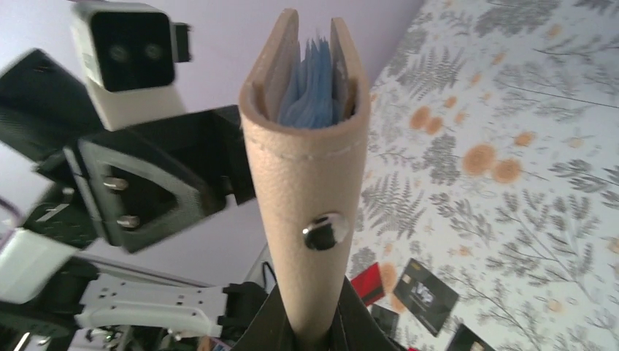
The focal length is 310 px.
(1) Quick one: is the dark card at (x=428, y=297) under 2cm wide? Write 1 for yes and 0 for no.
Solution: 0
(2) Give the depth of the dark card at (x=428, y=297) relative to the camera. In centimetres, please.
Solution: 36.3cm
